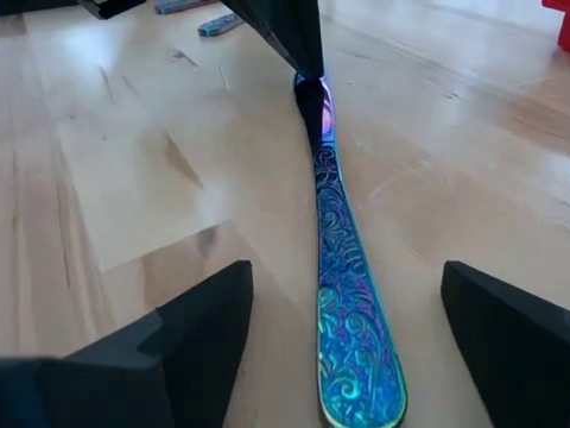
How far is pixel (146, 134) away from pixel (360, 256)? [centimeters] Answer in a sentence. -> A string stretched from pixel (146, 134) to pixel (360, 256) would measure 11.8 centimetres.
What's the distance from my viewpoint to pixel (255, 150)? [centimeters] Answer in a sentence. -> From the look of it, pixel (255, 150) is 16.1 centimetres from the camera.
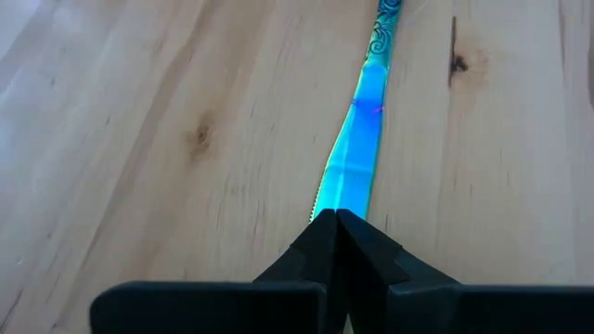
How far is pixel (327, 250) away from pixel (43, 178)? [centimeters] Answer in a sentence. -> A string stretched from pixel (327, 250) to pixel (43, 178) would measure 13.5 centimetres.
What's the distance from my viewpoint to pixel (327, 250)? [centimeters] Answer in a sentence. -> From the look of it, pixel (327, 250) is 7.2 centimetres from the camera.
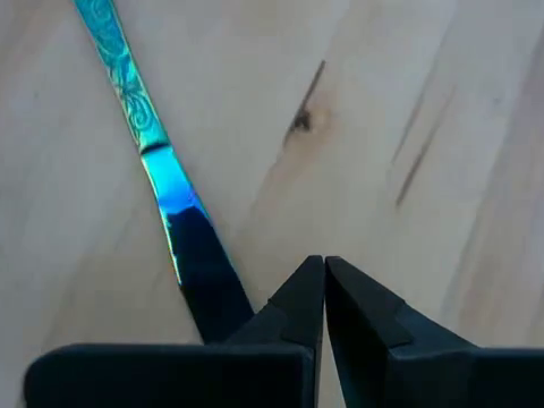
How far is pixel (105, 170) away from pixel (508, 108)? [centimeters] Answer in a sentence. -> A string stretched from pixel (105, 170) to pixel (508, 108) would measure 17.4 centimetres.
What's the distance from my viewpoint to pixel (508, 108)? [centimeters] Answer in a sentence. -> From the look of it, pixel (508, 108) is 16.6 centimetres from the camera.
